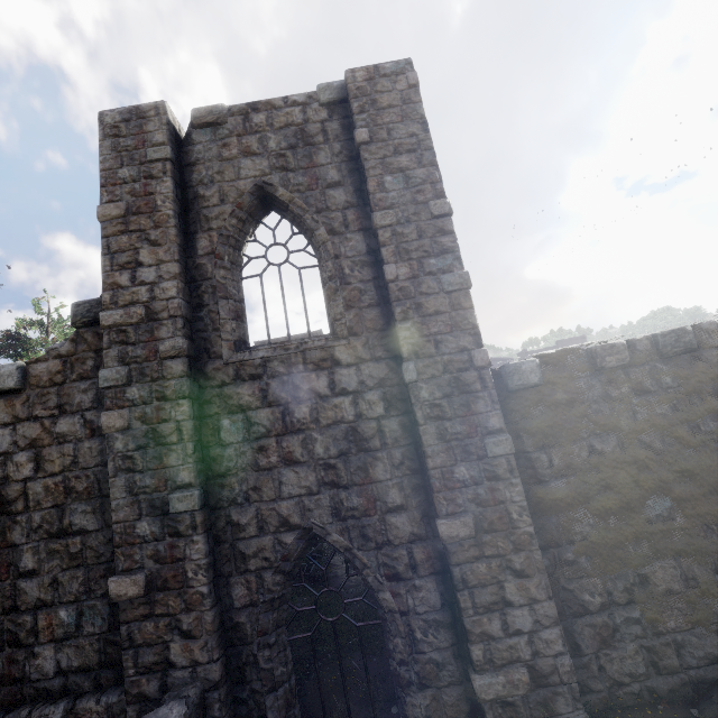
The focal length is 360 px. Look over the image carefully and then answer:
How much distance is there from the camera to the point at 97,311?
614 cm

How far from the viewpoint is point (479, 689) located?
4723 millimetres

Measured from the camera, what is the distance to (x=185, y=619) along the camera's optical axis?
196 inches

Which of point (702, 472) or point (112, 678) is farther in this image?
point (702, 472)

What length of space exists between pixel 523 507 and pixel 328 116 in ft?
25.0

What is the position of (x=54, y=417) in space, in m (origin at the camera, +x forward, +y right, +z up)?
(5.87, -4.98, -0.96)

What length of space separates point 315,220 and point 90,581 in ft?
22.3

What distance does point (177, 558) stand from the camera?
511cm

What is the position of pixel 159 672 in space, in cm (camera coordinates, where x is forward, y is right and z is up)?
(486, -270, -425)

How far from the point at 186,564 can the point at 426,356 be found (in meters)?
4.62

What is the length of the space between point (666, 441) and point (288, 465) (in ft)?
19.5

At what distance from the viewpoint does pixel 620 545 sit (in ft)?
17.6

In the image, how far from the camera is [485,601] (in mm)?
4961

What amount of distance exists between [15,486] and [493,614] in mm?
7479

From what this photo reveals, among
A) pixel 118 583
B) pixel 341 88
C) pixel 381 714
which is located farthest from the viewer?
pixel 341 88

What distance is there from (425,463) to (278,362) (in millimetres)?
2840

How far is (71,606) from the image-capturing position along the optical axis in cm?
537

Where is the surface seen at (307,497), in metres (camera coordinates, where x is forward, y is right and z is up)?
(5.53, -0.79, -2.13)

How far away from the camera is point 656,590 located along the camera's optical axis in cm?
526

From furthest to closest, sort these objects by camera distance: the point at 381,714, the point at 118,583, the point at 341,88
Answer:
the point at 341,88
the point at 381,714
the point at 118,583

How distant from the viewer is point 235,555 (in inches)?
212

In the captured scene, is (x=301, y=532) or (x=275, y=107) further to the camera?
(x=275, y=107)

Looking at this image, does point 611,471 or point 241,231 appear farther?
point 241,231
